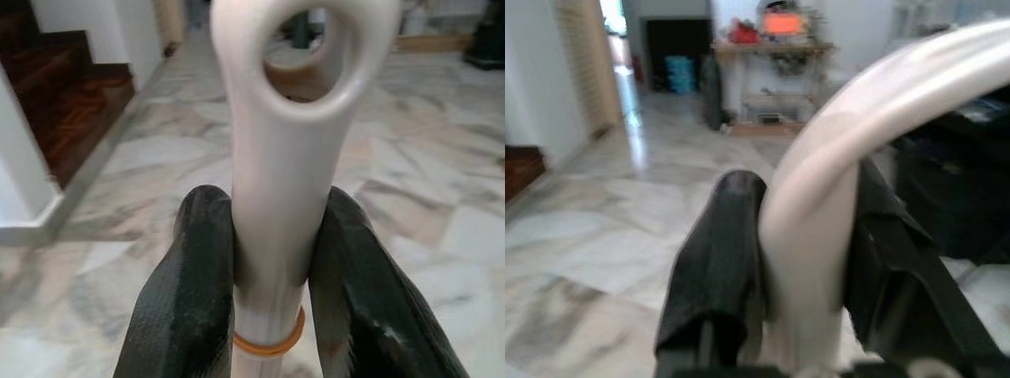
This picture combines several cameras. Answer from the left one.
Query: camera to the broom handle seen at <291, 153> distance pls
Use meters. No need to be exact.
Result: About 0.06 m
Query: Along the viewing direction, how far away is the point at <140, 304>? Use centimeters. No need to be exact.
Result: About 7 cm
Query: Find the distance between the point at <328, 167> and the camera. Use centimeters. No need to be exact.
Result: About 7 cm
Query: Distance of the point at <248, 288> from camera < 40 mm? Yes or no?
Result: No
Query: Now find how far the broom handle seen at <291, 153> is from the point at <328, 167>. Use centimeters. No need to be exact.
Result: About 1 cm
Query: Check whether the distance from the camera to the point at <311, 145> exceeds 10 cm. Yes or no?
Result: No
